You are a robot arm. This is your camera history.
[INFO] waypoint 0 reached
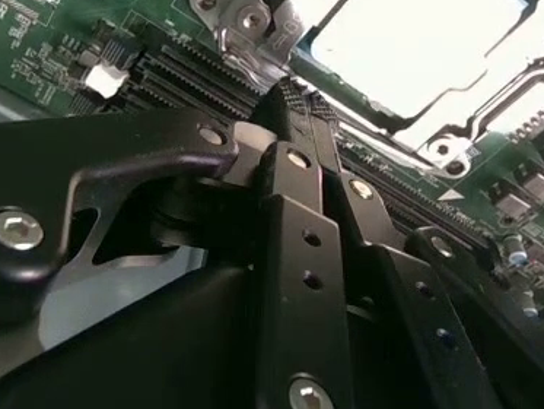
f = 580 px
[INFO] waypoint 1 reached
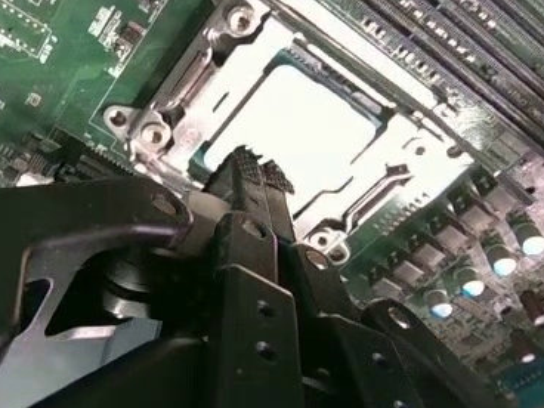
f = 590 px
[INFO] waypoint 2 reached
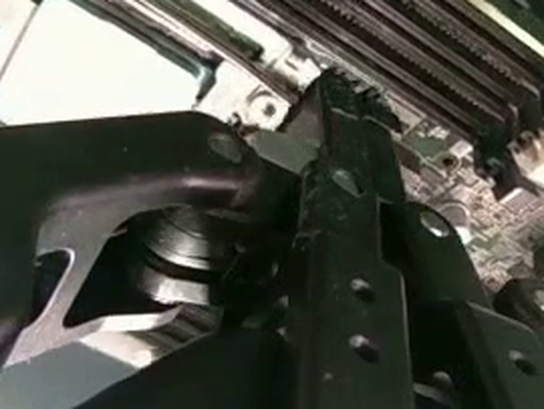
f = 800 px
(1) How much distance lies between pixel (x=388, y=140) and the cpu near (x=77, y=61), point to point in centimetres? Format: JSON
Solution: {"estimate_cm": 7.3}
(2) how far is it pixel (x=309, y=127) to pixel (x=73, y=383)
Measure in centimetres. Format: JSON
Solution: {"estimate_cm": 13.7}
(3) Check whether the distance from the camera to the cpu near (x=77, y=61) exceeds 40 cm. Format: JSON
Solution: {"estimate": false}
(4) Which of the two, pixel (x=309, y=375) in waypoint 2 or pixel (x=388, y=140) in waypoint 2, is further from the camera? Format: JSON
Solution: {"estimate": "pixel (x=388, y=140) in waypoint 2"}
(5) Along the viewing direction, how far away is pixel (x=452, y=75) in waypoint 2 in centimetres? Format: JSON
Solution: {"estimate_cm": 16.8}
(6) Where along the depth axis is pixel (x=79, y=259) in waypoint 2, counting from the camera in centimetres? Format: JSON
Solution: {"estimate_cm": 9.5}
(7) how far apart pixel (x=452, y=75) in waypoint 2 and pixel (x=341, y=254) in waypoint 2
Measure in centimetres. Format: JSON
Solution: {"estimate_cm": 8.6}
